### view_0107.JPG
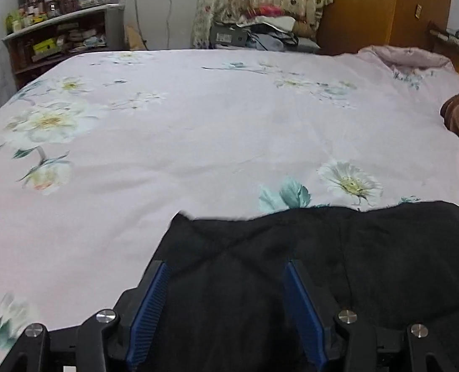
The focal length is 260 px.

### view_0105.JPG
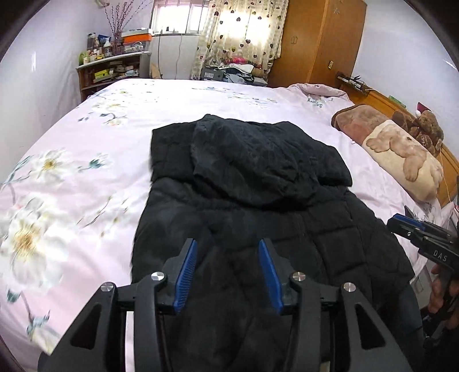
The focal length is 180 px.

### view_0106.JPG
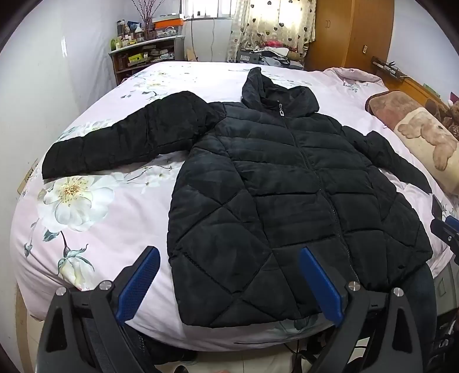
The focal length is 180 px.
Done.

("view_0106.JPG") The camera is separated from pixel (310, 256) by 9.3 cm.
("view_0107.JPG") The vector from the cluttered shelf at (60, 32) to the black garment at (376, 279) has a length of 184.6 cm.
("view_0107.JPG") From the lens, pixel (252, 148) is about 39.1 cm away.
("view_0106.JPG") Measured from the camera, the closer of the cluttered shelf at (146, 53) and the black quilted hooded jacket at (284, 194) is the black quilted hooded jacket.
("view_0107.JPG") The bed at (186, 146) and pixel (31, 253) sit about 25.8 cm from each other.
